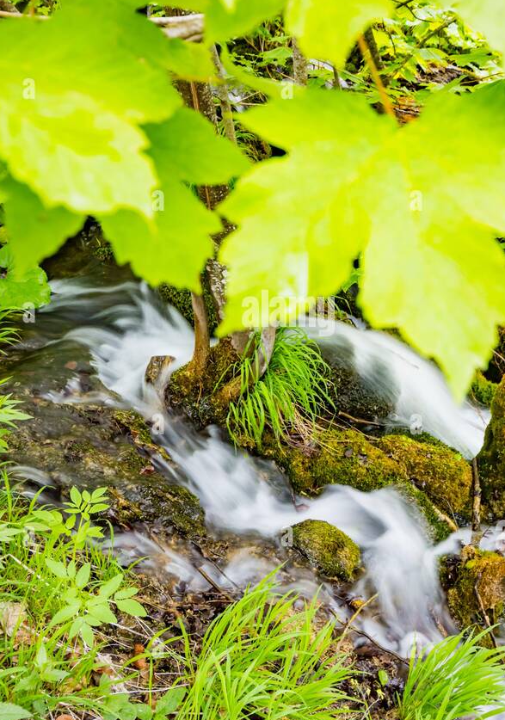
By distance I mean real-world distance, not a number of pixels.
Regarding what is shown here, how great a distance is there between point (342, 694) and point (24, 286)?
3036 mm

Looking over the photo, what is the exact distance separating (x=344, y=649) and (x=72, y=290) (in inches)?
127

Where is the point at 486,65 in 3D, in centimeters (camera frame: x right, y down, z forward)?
(107, -134, 271)

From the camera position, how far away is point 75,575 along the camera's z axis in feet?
7.07

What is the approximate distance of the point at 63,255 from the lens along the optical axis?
501 centimetres

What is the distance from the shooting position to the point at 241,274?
1.66 feet

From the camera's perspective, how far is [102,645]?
2.27 meters

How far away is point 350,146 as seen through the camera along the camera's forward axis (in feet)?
1.79

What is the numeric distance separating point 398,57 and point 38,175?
360 cm

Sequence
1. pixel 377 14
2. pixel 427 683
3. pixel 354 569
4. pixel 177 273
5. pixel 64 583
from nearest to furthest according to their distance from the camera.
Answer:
1. pixel 377 14
2. pixel 177 273
3. pixel 64 583
4. pixel 427 683
5. pixel 354 569

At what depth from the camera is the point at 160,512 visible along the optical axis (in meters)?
3.24

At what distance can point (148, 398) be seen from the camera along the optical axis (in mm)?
3960

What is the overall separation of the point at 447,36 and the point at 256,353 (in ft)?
8.65

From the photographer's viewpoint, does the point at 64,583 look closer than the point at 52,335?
Yes

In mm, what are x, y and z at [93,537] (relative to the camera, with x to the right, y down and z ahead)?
(-714, 798, 2825)

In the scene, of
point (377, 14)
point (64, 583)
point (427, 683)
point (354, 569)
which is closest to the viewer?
point (377, 14)

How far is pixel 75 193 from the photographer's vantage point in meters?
0.48

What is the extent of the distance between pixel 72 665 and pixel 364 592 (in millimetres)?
1677

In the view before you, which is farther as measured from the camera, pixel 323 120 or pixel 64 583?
pixel 64 583

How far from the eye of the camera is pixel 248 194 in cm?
53

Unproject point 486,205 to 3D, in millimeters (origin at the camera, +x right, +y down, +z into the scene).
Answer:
(200, -133, 510)

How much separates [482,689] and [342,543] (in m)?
1.02

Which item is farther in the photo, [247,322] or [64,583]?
[64,583]
